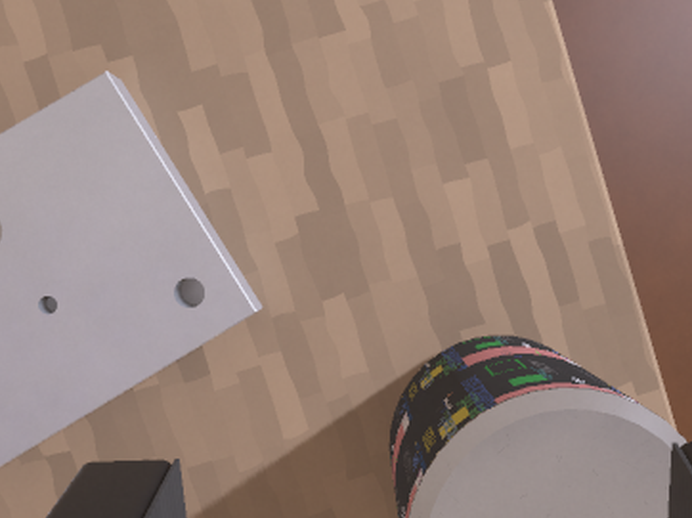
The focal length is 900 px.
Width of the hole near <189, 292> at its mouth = 10 mm
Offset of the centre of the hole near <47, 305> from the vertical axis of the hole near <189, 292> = 44 mm
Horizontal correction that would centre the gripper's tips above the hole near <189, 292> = 65 mm
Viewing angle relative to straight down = 2°
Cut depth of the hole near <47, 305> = 8 mm
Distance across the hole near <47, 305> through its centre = 6 mm
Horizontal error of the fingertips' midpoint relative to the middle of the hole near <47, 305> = 107 mm
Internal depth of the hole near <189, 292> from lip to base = 12 mm
